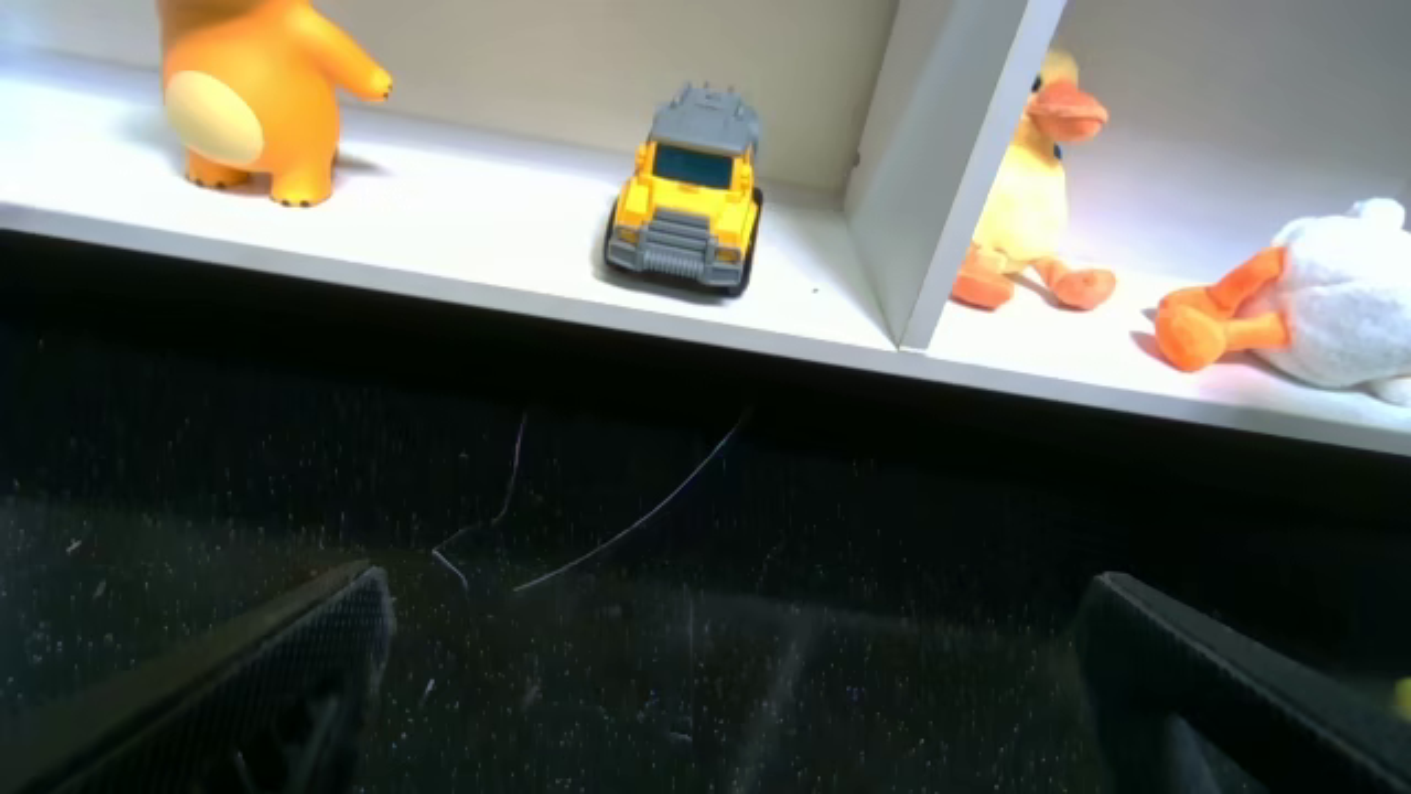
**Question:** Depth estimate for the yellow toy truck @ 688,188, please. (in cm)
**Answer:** 28.6 cm

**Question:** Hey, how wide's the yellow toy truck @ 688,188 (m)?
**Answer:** 0.053 m

